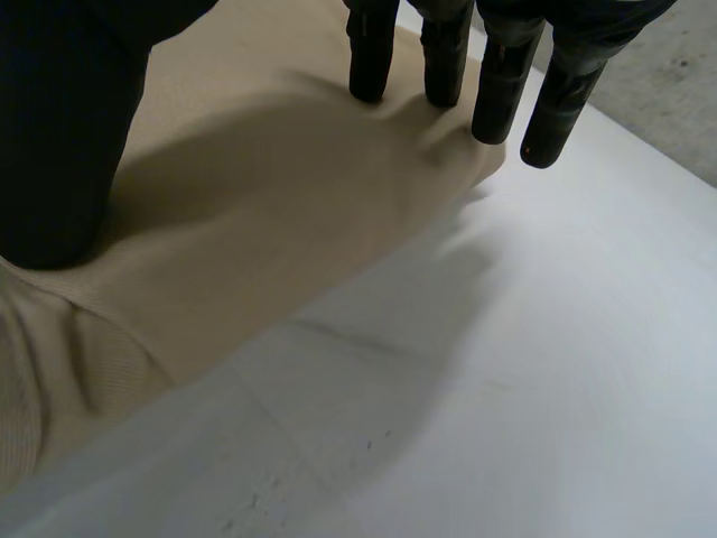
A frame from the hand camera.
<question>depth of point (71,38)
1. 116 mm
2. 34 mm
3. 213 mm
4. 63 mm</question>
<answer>4.</answer>
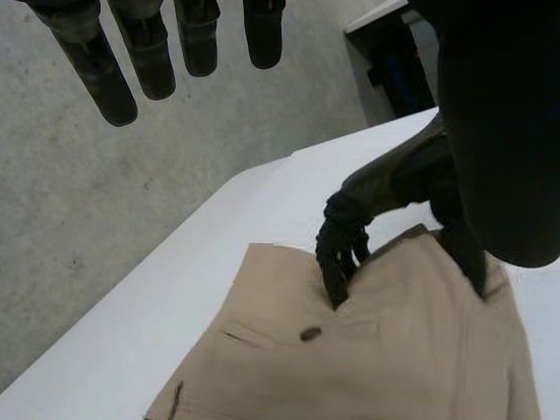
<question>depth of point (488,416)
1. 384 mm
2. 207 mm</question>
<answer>2.</answer>
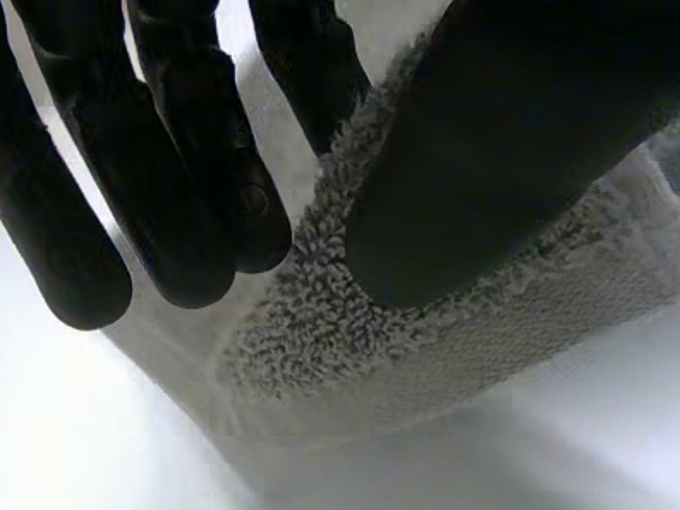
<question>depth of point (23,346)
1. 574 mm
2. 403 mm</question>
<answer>2.</answer>
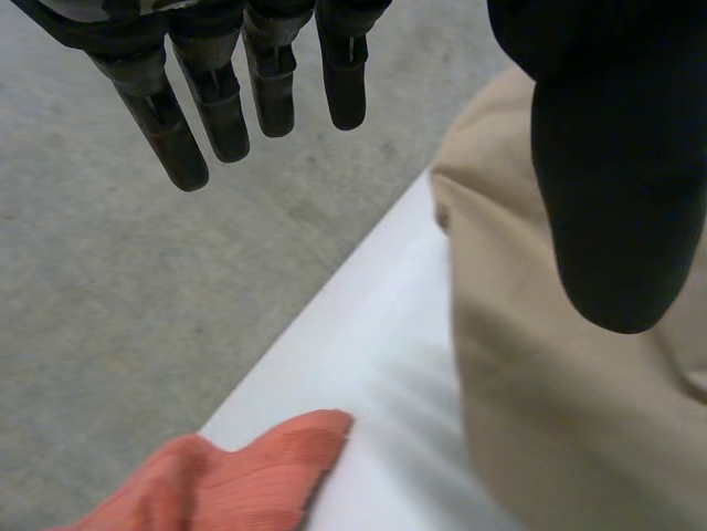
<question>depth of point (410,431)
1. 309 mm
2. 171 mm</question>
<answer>1.</answer>
